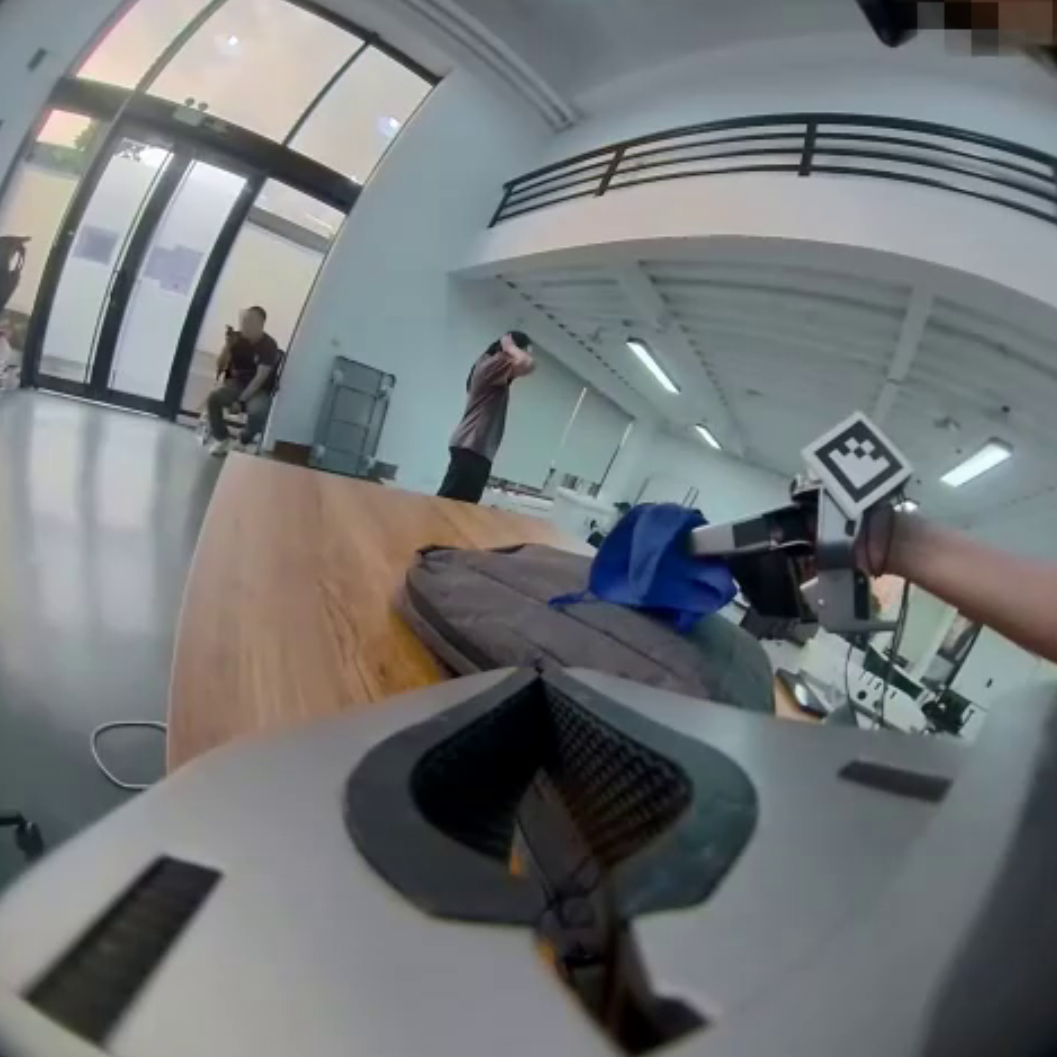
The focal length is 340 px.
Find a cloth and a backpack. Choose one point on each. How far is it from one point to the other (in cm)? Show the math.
Cloth: at (647, 557), depth ≈ 27.9 cm
Backpack: at (519, 607), depth ≈ 28.8 cm
Gap across the image ≈ 11.8 cm
Depth gap = 28.8 − 27.9 = 0.9 cm
Total distance = √(gap across the image² + depth gap²) = √(11.8² + 0.9²) = 11.8 cm
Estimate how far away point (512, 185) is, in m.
3.148
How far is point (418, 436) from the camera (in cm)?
379.3
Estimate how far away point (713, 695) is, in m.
0.201
